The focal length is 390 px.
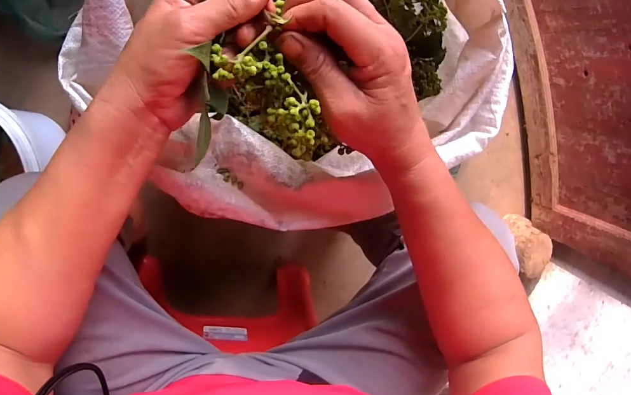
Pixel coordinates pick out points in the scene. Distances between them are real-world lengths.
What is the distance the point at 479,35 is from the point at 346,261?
0.594m

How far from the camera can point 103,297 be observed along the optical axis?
0.301 metres

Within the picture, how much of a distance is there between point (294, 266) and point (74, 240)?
0.585m

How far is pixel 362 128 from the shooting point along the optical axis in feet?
0.790

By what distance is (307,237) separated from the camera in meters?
0.808

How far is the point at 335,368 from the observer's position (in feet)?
1.333

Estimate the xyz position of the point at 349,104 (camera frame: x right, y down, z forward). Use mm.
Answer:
(22, -56, 235)

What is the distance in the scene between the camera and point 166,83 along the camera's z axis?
0.208 metres

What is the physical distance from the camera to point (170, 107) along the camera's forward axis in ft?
0.741

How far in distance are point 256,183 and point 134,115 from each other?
0.144m

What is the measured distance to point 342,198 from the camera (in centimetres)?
34.1

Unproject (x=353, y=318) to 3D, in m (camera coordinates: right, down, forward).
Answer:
(0.046, 0.131, 0.413)

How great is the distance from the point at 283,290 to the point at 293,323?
115mm

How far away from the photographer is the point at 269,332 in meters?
0.555

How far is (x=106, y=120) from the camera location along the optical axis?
20.4 centimetres

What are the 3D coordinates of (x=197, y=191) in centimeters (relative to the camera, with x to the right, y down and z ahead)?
(-9.7, -0.5, 31.1)
